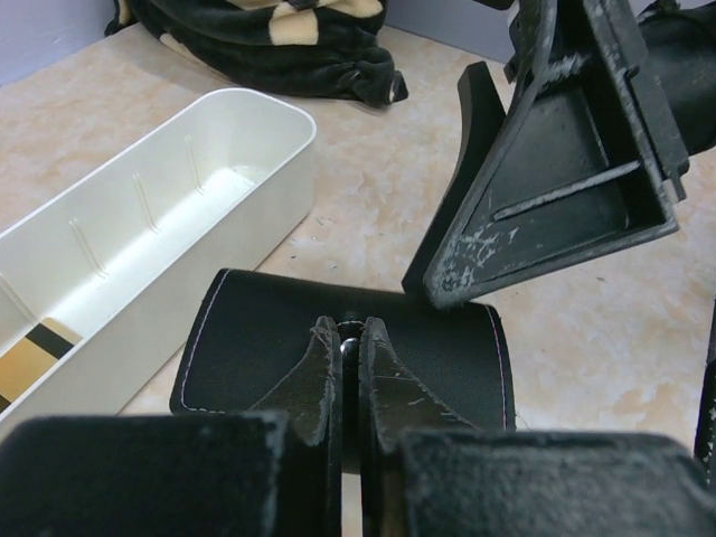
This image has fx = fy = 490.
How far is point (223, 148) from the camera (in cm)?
42.1
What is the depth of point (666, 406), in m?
0.326
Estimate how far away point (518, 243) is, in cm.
16.6
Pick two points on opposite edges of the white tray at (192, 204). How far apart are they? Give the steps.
Real size ≈ 12.4 cm
Edges: (20, 221), (139, 388)
Size in the image = √((139 - 20)² + (388 - 221)²) = 205 px
